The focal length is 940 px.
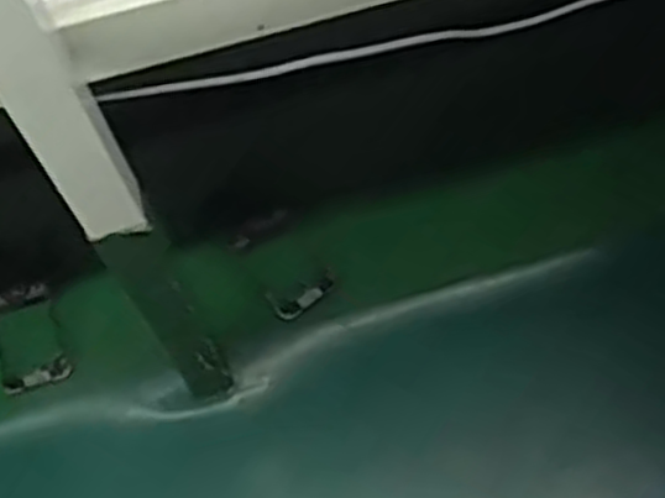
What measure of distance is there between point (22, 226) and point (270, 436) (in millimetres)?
318

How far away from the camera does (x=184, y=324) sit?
785 mm

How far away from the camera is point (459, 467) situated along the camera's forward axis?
2.951 ft

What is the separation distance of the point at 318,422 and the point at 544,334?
23.2 cm

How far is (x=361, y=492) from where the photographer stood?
3.008ft

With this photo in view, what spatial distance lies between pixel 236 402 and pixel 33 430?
0.693 feet

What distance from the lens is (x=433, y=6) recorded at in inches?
24.40

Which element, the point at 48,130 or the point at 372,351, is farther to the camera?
the point at 372,351

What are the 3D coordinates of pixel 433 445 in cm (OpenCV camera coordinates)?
(9.7, 19.0, 89.9)

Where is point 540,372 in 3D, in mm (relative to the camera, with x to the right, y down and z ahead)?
(193, 115, 863)

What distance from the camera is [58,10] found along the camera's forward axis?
548mm

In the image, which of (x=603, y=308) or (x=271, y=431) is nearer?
(x=603, y=308)

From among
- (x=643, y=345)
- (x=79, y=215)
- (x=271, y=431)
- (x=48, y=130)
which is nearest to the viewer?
(x=48, y=130)

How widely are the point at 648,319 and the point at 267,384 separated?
1.166ft

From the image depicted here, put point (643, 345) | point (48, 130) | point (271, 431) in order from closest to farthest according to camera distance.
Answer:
point (48, 130), point (643, 345), point (271, 431)

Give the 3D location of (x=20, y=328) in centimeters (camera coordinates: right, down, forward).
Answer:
(-31.8, 8.1, 96.1)

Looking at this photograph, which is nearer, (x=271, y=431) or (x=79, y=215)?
(x=79, y=215)

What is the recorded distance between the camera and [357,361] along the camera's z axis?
89.2cm

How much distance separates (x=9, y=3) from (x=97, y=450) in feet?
1.831

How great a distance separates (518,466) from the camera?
0.890 m

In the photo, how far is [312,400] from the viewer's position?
90.0cm

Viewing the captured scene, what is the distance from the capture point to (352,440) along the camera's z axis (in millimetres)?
906

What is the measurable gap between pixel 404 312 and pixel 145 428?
0.278 meters
